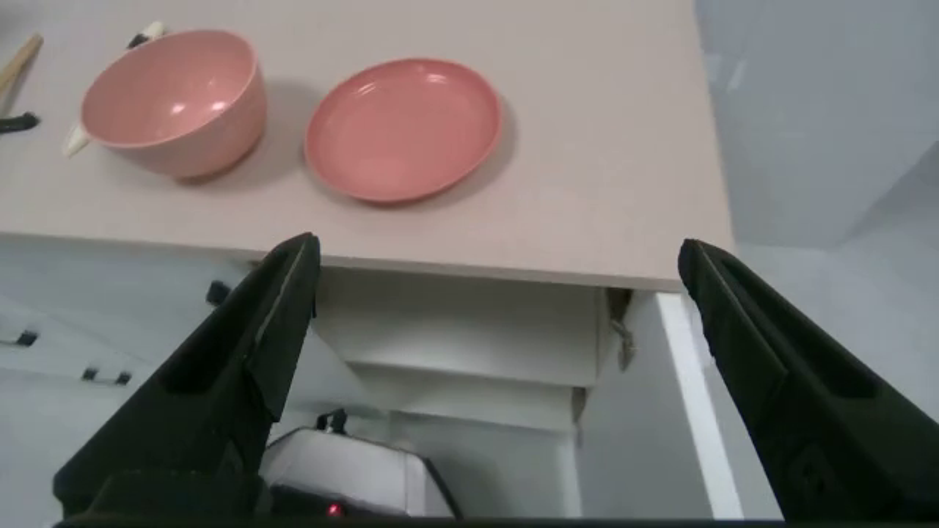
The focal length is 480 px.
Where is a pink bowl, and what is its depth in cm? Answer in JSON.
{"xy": [173, 107], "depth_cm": 44.9}
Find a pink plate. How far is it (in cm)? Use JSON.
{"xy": [405, 123], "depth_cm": 44.2}
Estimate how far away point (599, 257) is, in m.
0.35
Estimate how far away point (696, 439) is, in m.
0.31
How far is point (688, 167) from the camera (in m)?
0.38
